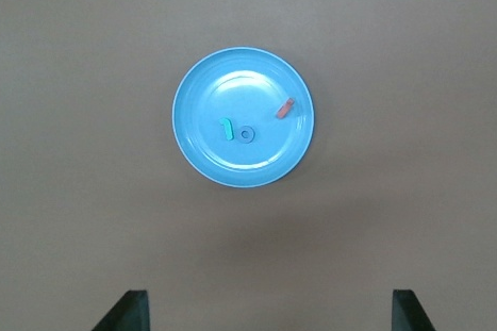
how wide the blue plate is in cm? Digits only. 19.6
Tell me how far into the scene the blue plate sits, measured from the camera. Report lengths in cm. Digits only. 59.5
